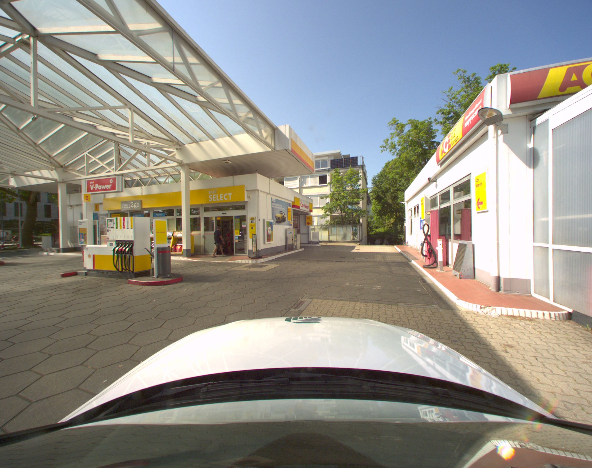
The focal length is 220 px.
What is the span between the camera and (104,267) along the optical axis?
7.22m

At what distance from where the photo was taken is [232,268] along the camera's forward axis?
8682 mm

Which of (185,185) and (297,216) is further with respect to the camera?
(297,216)

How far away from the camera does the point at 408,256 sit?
10931mm

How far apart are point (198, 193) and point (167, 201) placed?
7.58 feet

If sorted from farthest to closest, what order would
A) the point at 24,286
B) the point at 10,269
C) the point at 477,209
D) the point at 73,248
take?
1. the point at 73,248
2. the point at 10,269
3. the point at 24,286
4. the point at 477,209

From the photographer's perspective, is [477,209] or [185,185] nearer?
[477,209]

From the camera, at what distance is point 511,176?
14.9 feet

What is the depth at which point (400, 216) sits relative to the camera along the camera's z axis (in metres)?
36.4

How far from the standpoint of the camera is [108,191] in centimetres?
739

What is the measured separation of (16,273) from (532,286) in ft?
50.9

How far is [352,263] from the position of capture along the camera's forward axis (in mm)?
9626

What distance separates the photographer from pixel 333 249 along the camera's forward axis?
16688mm

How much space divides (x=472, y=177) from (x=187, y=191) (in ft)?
40.1

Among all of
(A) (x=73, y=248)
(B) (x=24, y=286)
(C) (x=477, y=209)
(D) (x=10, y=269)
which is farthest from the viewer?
(A) (x=73, y=248)

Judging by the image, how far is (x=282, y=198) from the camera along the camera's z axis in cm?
1440

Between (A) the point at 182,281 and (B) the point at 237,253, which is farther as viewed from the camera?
(B) the point at 237,253

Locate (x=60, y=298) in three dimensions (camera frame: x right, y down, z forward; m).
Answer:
(-5.46, 1.48, 5.05)

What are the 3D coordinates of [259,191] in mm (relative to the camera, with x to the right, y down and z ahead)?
(-2110, -2124, 11571)

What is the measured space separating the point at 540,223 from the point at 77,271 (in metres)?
13.0

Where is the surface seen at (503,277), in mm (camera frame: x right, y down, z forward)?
(4241, 933, 4619)

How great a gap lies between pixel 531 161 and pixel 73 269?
13667 millimetres

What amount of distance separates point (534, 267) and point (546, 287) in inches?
22.1
